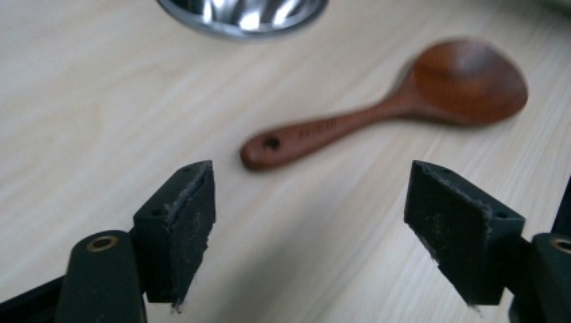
How long would a straight line from point x=230, y=245 to the dark wooden rice spoon located at x=397, y=112 be, in m? Number only.
0.128
Depth of point x=533, y=27 from the viewer, in m? Number only.
0.267
How much farther away does point x=92, y=57 sit than point x=7, y=210, in m? Number only.
0.049
